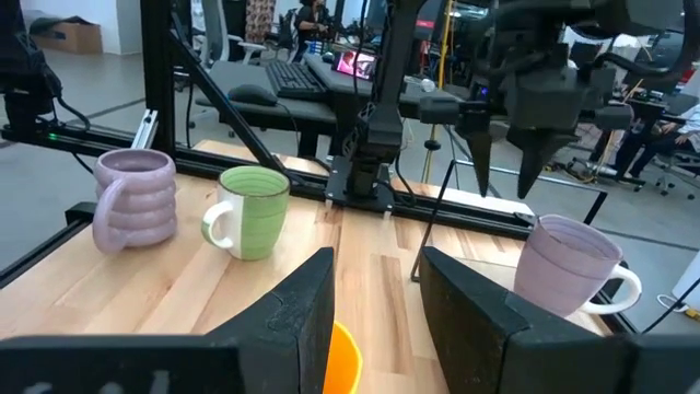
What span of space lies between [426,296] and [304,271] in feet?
0.117

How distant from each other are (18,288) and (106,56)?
5761 mm

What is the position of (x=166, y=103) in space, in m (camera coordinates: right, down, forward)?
(-0.305, -0.161, 0.593)

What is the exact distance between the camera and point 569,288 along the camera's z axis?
389mm

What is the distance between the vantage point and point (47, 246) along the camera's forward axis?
42.2 centimetres

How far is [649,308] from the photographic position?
206.1 cm

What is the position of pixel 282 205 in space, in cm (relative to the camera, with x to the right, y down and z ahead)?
(-8.1, 0.8, 44.4)

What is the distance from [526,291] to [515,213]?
1.102 ft

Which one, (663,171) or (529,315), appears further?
(663,171)

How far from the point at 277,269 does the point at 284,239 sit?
7.3cm

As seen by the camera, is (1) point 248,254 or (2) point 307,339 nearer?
(2) point 307,339

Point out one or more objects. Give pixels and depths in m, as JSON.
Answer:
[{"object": "mug", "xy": [569, 268], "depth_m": 0.382}]

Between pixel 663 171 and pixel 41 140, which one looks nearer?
pixel 41 140

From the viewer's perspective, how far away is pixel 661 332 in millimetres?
1818

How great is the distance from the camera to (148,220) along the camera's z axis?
435 millimetres

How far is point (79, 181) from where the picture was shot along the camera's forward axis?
2.103 m

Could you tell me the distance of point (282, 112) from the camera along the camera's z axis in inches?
36.04

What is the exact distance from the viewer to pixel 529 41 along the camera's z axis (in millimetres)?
297
